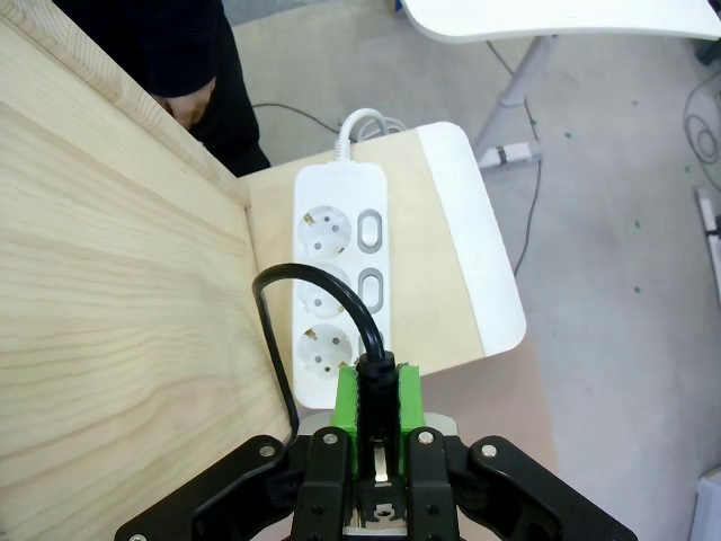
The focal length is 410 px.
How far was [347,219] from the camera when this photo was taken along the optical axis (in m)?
0.289

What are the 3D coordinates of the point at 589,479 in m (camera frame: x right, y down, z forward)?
(0.840, 0.735, 1.211)

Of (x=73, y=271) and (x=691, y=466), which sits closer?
(x=73, y=271)

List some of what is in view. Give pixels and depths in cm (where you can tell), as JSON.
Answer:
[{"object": "white power strip", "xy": [337, 241], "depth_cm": 28.8}, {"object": "cable", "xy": [376, 362]}]

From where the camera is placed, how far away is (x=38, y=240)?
0.292ft

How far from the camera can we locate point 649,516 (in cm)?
117.2

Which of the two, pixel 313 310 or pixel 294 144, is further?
pixel 294 144

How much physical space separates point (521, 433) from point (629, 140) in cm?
150.4

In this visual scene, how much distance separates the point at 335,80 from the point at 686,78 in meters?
1.702

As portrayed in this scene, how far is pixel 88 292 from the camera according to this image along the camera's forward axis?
0.358ft

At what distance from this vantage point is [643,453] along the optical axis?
120.3 centimetres

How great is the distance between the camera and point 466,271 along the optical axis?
31.9 cm

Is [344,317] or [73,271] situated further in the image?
[344,317]

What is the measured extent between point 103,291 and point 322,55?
153.8 cm

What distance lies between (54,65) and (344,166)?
0.708 ft

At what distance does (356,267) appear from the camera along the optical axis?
0.285 m

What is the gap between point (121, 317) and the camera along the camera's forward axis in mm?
125

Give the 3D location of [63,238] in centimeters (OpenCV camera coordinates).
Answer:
(-9.0, -1.3, 10.1)
